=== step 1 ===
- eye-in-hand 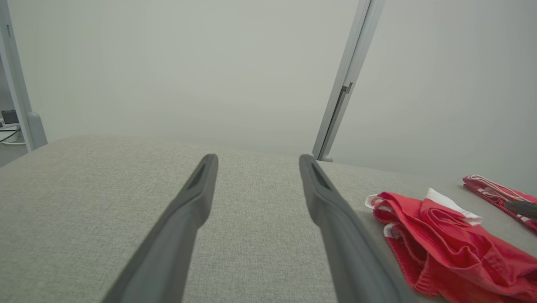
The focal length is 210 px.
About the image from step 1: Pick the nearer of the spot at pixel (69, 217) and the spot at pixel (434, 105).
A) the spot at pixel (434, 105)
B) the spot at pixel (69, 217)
B

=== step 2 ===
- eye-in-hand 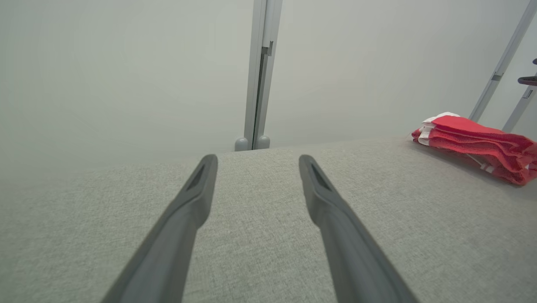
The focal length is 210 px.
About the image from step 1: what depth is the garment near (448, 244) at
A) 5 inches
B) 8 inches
B

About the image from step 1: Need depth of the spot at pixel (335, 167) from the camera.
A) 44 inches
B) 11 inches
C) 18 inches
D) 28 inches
C

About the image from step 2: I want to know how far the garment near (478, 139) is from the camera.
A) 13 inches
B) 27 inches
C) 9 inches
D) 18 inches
A

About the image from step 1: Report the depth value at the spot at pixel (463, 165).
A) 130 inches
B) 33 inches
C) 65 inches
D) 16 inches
B

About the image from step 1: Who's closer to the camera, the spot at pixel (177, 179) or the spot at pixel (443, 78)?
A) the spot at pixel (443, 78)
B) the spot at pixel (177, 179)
B

